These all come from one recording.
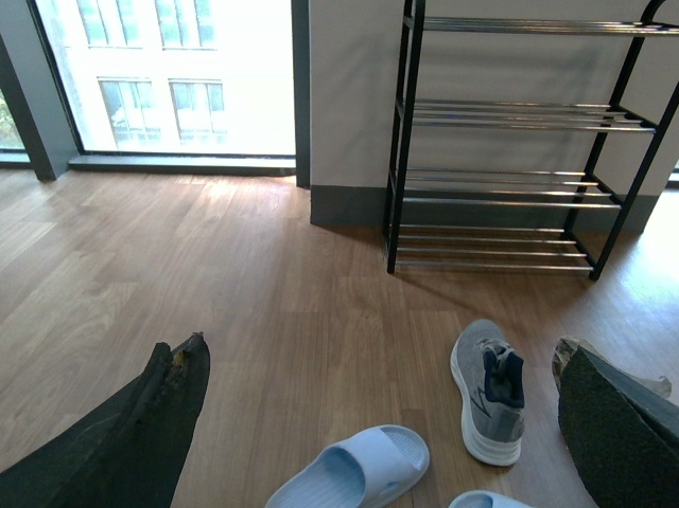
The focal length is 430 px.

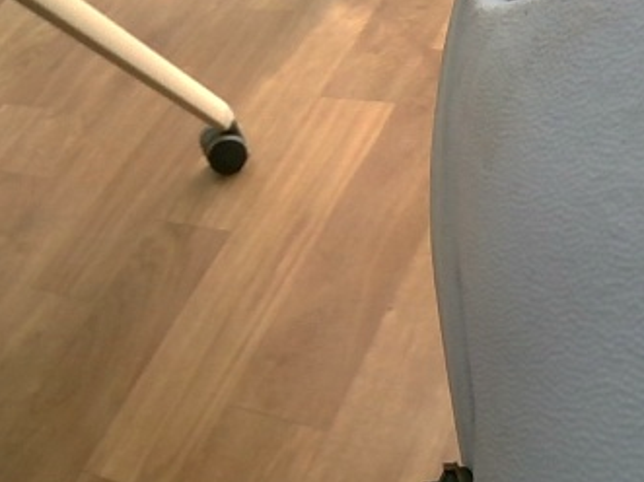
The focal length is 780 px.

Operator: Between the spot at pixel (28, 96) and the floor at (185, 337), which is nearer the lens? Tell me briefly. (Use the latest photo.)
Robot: Pretty sure it's the floor at (185, 337).
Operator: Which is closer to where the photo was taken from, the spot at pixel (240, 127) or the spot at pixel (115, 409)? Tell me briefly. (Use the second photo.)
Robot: That's the spot at pixel (115, 409).
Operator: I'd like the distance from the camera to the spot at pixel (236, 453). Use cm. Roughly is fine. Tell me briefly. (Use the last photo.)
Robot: It's 71 centimeters away.
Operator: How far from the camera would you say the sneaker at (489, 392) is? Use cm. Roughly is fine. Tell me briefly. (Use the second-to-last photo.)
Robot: Maybe 57 centimeters.
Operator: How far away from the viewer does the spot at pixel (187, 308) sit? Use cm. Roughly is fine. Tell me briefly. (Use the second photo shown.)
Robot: Depth: 86 centimeters.
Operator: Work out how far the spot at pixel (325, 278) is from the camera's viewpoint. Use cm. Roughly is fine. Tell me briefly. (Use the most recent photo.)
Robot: I'd estimate 81 centimeters.
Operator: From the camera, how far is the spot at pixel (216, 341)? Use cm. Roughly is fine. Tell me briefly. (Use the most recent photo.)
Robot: Approximately 81 centimeters.
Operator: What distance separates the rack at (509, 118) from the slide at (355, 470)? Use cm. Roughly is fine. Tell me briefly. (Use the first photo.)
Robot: About 79 centimeters.
